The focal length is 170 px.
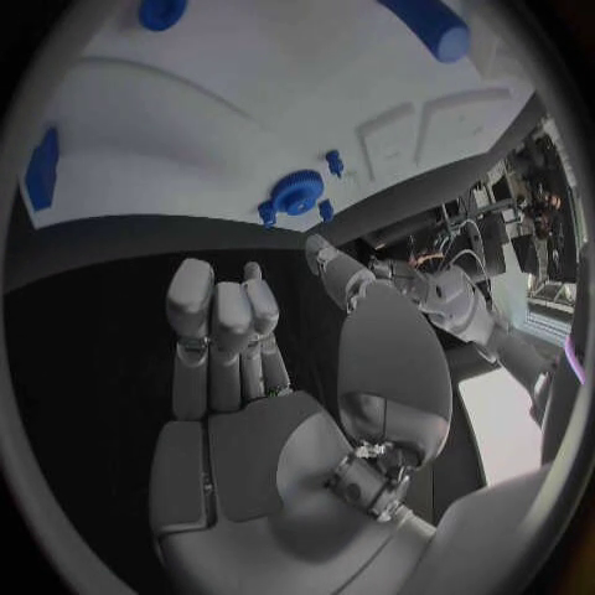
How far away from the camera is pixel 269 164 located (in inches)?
5.04

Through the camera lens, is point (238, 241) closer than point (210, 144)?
No

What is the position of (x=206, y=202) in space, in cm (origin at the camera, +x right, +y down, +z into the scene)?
(-8.4, -7.4, 14.2)

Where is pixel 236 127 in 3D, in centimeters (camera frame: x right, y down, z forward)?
(-3.5, -8.6, 8.2)

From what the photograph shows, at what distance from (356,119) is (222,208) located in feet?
0.479

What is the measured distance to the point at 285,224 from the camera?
28.1 centimetres

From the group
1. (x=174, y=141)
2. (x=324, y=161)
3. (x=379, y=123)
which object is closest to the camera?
(x=174, y=141)

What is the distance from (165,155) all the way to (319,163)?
0.133 metres

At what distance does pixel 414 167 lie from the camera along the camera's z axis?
0.174m

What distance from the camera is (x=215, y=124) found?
0.242ft

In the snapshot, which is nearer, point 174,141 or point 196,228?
point 174,141

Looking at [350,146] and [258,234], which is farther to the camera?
[258,234]

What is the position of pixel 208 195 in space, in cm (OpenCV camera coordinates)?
(-7.7, -7.6, 13.4)

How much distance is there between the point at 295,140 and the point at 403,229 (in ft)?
5.259

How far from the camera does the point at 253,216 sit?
0.675 feet

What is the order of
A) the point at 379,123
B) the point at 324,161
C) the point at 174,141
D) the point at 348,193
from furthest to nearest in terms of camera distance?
the point at 348,193, the point at 324,161, the point at 379,123, the point at 174,141

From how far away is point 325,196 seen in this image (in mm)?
220

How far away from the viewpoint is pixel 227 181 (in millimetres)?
128

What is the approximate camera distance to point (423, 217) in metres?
1.086

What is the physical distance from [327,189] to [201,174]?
0.155 meters

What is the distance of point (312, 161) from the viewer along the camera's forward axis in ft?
0.462

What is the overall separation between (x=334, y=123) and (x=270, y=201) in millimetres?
102

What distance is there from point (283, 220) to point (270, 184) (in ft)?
0.333
